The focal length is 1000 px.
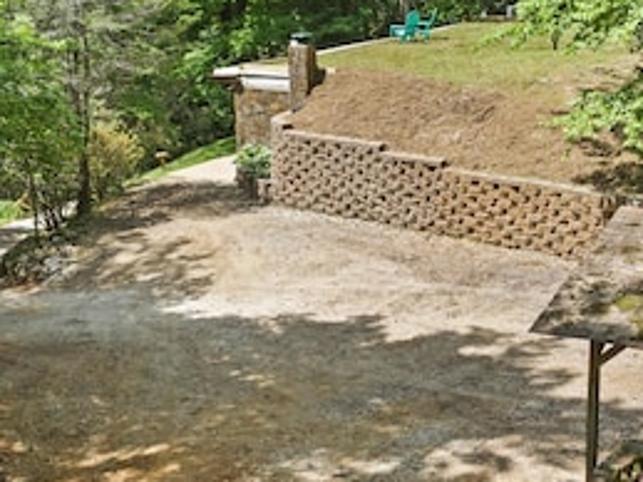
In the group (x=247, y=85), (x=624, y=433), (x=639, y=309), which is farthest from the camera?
(x=247, y=85)

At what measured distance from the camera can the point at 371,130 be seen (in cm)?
1899

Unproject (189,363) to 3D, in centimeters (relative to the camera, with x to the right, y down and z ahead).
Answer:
(-163, 152, 1238)

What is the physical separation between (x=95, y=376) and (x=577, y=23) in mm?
8520

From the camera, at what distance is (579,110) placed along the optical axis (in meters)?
14.8

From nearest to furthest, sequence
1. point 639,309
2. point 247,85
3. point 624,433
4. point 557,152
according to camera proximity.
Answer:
point 639,309 < point 624,433 < point 557,152 < point 247,85

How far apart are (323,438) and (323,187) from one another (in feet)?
30.9

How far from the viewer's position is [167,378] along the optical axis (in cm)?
1187

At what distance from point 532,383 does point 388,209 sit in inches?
287

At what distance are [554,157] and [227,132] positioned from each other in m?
14.6

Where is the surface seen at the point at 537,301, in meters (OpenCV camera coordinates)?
(3.03, 0.85, 13.94)

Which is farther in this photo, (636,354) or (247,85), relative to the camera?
(247,85)

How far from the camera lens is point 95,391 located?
453 inches

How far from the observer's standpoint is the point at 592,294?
7.50 meters

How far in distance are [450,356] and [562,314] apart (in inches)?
190

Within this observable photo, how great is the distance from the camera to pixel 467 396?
1076 cm

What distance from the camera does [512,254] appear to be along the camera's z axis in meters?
16.0

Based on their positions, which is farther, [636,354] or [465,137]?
[465,137]

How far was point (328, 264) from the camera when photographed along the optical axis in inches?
643

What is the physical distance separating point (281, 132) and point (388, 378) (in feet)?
29.4

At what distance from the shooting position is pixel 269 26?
29853 mm

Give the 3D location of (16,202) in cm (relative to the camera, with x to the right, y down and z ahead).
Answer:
(-772, -97, 2538)

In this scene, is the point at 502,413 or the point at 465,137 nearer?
the point at 502,413
